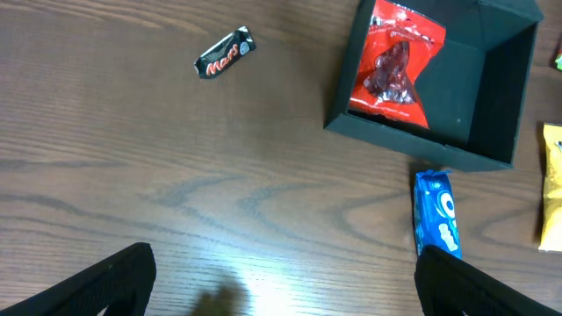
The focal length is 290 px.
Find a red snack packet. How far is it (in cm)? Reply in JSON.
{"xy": [405, 40], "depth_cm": 34.2}
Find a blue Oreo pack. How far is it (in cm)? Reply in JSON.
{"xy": [434, 209], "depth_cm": 33.6}
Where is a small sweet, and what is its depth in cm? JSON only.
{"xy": [237, 44], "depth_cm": 35.1}
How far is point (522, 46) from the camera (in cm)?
33.9
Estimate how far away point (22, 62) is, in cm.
34.8
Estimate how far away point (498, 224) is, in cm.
38.2
